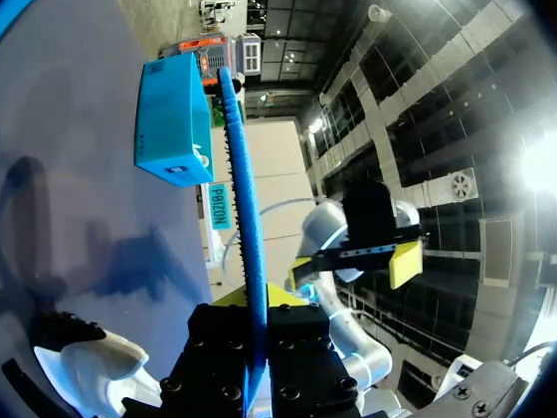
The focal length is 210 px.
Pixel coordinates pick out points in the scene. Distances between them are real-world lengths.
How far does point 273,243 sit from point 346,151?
195.71 inches

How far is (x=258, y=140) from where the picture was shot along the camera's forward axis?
2722 mm

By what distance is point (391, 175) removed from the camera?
482.1cm

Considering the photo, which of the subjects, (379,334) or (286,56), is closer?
(379,334)

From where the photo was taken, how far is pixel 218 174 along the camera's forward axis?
2.548 m

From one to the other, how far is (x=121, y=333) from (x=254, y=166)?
2512 millimetres

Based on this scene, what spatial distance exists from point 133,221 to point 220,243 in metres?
1.617

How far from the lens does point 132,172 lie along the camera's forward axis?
363 millimetres

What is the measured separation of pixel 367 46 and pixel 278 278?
6.383 m

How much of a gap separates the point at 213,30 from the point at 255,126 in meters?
4.481

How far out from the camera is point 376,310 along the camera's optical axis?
542.9cm

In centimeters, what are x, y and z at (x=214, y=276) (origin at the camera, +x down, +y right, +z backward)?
(71.6, -66.8, -207.4)

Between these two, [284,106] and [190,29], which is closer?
[190,29]

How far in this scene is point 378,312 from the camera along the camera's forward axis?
17.573ft

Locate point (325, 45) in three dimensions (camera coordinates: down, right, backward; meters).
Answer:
(-5.812, 1.838, -5.726)

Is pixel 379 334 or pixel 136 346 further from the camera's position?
pixel 379 334

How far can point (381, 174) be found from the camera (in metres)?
5.375

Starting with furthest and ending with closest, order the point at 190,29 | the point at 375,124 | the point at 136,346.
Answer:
the point at 375,124
the point at 190,29
the point at 136,346

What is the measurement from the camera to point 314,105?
7.528m

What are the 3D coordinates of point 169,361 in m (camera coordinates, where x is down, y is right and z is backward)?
(0.363, -0.244, -0.346)

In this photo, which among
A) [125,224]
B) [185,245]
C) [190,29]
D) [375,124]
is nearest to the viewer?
[125,224]

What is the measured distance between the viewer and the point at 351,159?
20.514 feet

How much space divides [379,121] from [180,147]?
577.0 cm
